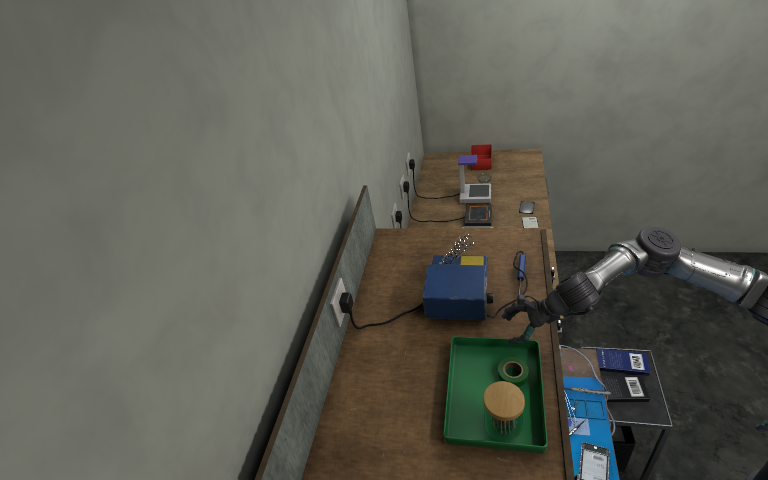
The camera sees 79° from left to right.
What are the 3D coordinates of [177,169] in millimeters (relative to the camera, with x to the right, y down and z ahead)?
(-283, -97, 642)

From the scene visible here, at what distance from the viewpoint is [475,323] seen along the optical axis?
1122 mm

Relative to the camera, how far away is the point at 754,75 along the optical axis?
218.5 centimetres

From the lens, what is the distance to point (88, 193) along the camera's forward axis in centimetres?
50.3

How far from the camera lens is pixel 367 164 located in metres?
1.579

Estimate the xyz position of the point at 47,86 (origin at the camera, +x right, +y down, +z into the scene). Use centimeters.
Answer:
(-32.8, -15.0, 45.6)

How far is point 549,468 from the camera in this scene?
85.0cm

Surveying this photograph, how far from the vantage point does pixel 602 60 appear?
2260 mm

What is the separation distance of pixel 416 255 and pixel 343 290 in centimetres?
29.8

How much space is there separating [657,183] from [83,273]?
2.853m

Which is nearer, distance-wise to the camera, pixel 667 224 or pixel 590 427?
pixel 590 427

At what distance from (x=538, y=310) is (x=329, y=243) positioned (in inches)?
21.56

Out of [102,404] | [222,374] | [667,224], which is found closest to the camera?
[102,404]

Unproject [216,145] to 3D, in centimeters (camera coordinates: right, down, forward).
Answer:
(-26.1, -14.7, 73.1)

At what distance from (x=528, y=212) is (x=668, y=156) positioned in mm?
983

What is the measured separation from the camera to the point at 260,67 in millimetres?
866

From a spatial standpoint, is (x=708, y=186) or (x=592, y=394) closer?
(x=592, y=394)

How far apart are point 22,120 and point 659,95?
2610 millimetres

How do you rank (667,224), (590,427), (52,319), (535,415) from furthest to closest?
(667,224), (590,427), (535,415), (52,319)

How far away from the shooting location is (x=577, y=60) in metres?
2.281

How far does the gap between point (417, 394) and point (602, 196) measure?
2.208m

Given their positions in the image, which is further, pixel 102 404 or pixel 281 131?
pixel 281 131

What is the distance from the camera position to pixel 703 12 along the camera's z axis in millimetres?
2056
